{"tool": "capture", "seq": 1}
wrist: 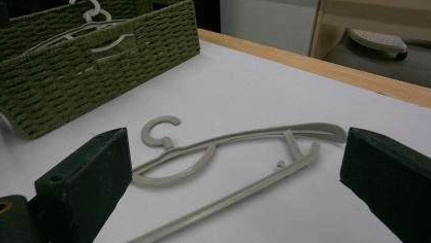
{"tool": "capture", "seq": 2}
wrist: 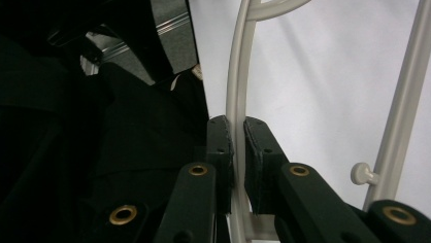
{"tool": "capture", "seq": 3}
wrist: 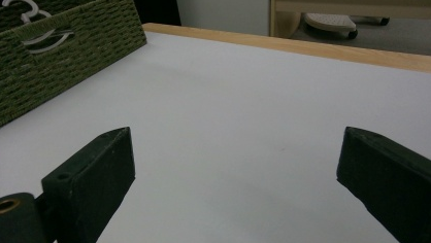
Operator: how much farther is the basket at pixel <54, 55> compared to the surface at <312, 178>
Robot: Seen from the camera, the basket at pixel <54, 55> lies further off than the surface at <312, 178> by about 17.0cm.
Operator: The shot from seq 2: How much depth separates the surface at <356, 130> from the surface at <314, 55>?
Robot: Subtracting the depth of the surface at <356, 130> from that of the surface at <314, 55> gives 4.1cm.
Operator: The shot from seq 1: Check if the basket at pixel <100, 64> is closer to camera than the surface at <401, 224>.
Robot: No
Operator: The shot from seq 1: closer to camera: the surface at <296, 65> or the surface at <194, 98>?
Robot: In the comparison between the surface at <296, 65> and the surface at <194, 98>, the closer to the camera is the surface at <194, 98>.
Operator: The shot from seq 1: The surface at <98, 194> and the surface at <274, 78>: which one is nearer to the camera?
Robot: For the surface at <98, 194> versus the surface at <274, 78>, closer to the camera is the surface at <98, 194>.
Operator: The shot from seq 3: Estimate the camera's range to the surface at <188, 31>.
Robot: Seen from the camera, the surface at <188, 31> lies at a depth of 60.1cm.
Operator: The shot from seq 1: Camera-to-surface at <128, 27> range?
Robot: The distance between the lens and the surface at <128, 27> is 38.9cm.
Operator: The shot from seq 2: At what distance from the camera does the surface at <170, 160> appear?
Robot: The range from the camera to the surface at <170, 160> is 25.3cm.
